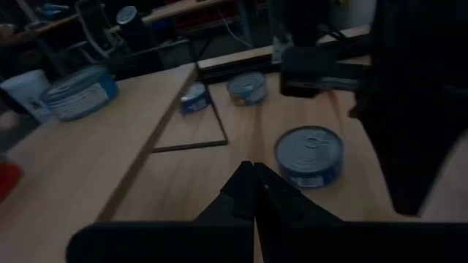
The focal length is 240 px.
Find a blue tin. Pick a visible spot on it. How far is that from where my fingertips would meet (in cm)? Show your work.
Where the fingertips would meet: at (257, 174), depth ~ 11.0 cm
Blue tin: at (309, 154), depth ~ 29.2 cm
Forward = object depth - fingertip depth = 29.2 - 11.0 = 18.2 cm
Right of the fingertips ~ 8.1 cm
Down from the fingertips ~ 0.7 cm
Distance = sqrt(forward**2 + right**2 + down**2) = sqrt(18.2**2 + 8.1**2 + 0.7**2) = 19.9 cm
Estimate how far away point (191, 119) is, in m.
0.490
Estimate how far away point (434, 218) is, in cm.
22.6
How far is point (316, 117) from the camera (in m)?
0.388
